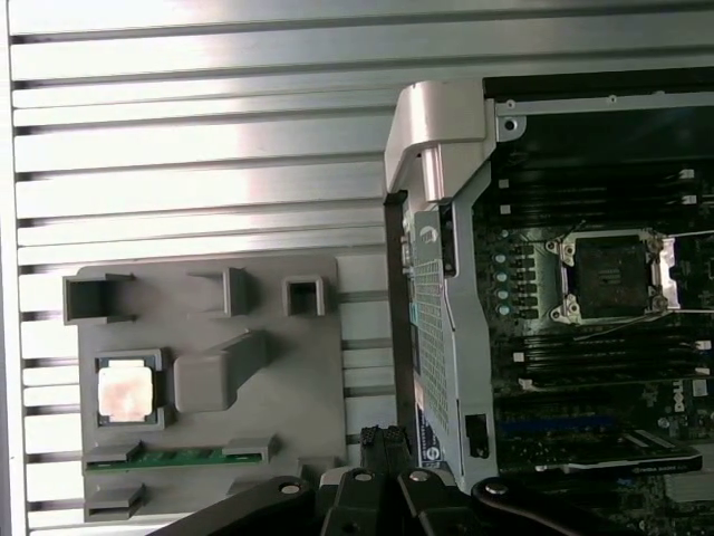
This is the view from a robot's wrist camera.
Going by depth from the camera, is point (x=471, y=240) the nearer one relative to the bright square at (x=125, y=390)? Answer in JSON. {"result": true}
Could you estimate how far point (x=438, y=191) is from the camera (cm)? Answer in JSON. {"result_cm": 21.5}
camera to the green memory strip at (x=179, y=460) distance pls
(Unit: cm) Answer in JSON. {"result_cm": 34.5}
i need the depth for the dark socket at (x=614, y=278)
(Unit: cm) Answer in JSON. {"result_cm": 35.5}
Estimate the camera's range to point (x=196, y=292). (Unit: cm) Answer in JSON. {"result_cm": 36.9}
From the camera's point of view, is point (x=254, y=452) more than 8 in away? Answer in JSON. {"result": true}
